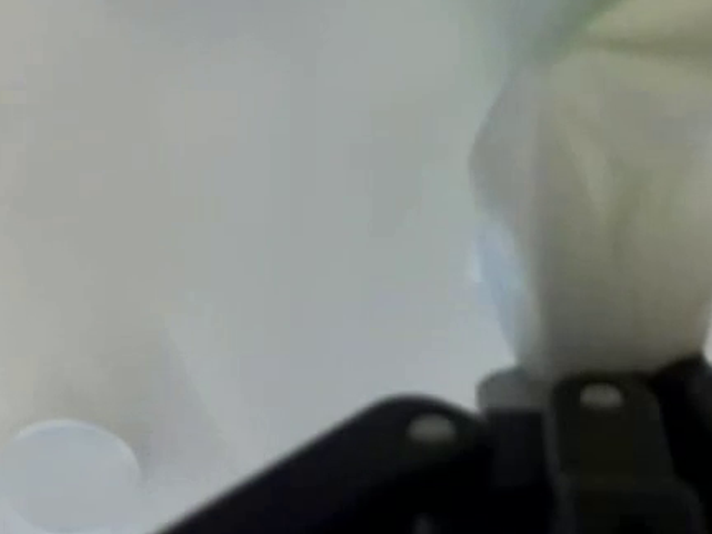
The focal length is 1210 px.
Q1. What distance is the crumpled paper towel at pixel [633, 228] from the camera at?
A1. Estimated at 146 millimeters.

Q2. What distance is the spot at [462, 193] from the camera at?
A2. Estimated at 190 millimeters.

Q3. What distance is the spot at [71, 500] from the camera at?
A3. Estimated at 213 millimeters.

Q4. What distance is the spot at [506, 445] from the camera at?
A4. Estimated at 127 millimeters.

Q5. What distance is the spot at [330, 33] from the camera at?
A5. Estimated at 177 millimeters.

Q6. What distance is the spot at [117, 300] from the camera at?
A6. Estimated at 196 millimeters.

